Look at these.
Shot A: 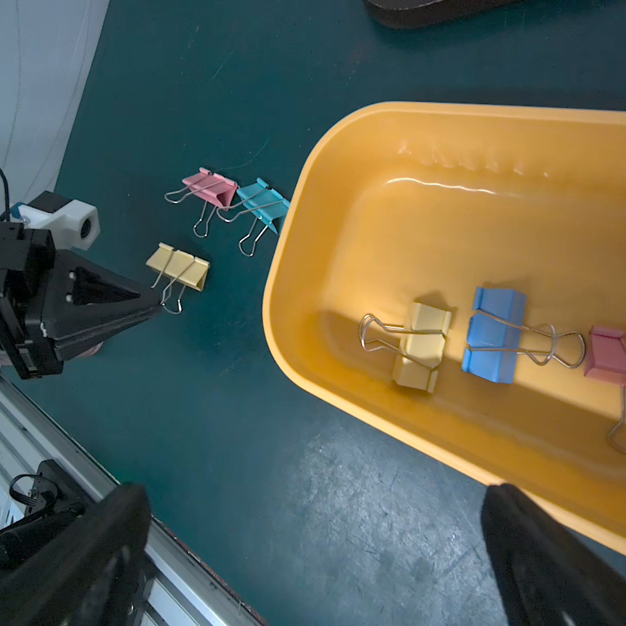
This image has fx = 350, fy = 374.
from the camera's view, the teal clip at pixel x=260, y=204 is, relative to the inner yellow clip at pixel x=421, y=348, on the left.
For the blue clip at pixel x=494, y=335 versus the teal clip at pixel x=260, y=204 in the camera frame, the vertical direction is down.
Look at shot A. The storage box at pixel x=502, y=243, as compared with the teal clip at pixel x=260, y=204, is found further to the right in the image.
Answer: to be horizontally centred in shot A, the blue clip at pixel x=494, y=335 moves left.
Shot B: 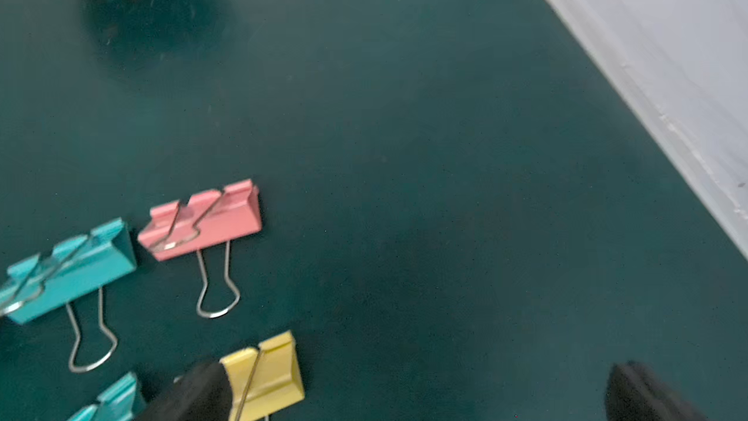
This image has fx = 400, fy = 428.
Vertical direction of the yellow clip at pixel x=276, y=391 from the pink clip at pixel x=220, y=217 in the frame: down
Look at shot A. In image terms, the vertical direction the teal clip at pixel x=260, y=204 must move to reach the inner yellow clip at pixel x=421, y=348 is down.
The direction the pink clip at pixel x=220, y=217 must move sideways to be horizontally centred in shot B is right.
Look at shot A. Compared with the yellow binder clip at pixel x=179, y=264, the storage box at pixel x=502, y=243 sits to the right in the photo.
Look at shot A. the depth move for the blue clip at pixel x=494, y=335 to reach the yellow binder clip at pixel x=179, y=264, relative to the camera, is farther
